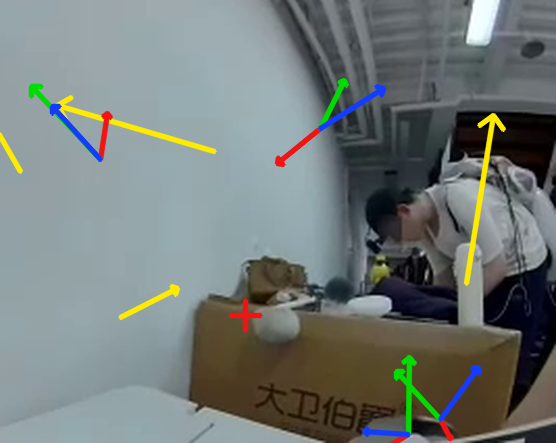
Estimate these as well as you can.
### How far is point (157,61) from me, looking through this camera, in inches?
about 31.6 inches

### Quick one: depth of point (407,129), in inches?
about 166.2 inches

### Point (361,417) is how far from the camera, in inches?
about 26.4 inches

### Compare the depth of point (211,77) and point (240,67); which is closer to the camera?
point (211,77)

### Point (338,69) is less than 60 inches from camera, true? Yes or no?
no

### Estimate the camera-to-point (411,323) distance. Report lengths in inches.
about 28.3 inches

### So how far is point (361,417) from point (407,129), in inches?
about 162.9 inches

